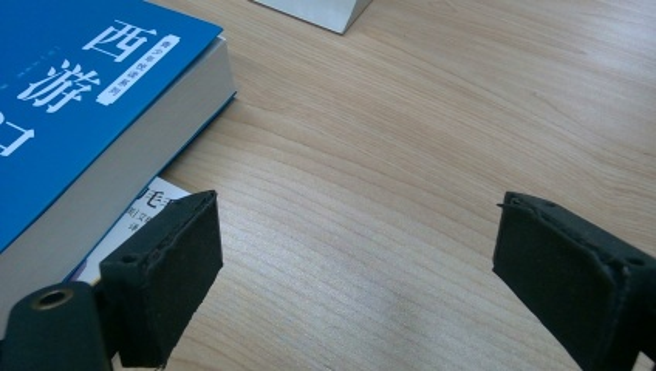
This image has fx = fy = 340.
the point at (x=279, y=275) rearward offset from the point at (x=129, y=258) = 8.3 centimeters.
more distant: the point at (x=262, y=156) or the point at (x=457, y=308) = The point at (x=262, y=156).
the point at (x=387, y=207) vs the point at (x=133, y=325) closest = The point at (x=133, y=325).
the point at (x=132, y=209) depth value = 14.8 centimeters.
